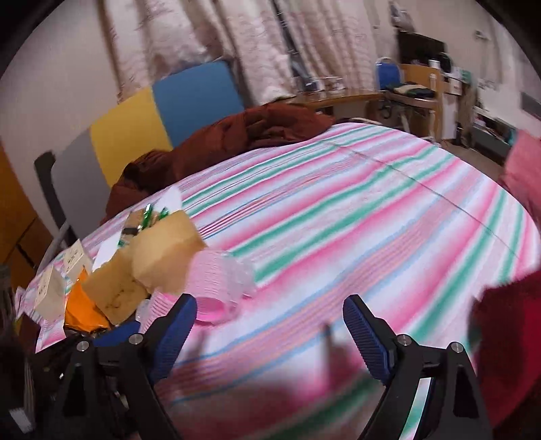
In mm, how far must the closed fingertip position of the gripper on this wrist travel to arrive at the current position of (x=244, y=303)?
53

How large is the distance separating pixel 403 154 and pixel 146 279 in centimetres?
42.3

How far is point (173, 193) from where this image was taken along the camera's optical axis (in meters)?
0.326

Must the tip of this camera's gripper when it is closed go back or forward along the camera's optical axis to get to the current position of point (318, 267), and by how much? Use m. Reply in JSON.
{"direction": "forward", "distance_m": 0.053}

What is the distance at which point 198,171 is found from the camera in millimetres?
474

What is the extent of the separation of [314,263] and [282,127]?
0.347 metres

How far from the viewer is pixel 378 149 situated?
12.89 inches

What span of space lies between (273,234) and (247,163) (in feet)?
0.741

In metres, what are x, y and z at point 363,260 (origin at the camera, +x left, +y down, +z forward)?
(-0.085, 0.021, 0.174)

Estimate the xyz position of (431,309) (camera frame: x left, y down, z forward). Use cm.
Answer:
(-12.6, 5.6, 11.9)

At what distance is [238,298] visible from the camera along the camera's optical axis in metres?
0.169

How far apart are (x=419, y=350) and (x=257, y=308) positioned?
0.130 metres

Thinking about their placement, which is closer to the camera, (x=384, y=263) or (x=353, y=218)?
(x=384, y=263)

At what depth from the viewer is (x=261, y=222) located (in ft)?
0.826

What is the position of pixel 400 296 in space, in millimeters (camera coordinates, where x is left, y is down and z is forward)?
(-104, 47, 137)

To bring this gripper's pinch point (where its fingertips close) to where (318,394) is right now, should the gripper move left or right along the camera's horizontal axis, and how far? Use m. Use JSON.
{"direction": "right", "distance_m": 0.030}

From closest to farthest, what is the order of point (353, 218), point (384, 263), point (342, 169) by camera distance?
1. point (384, 263)
2. point (353, 218)
3. point (342, 169)

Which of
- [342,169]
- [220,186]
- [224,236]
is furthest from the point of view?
[220,186]

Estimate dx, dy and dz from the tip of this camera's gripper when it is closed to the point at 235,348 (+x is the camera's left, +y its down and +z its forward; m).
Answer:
(0.027, 0.049, 0.013)

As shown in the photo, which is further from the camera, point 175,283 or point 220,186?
point 220,186

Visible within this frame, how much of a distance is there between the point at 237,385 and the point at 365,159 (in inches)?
13.92

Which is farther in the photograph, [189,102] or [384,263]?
[189,102]

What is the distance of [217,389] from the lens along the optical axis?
0.118 metres

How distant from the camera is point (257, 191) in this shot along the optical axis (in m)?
0.308

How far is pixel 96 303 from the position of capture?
147 millimetres

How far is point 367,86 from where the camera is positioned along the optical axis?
1.044 m

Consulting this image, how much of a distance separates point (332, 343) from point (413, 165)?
1.014 feet
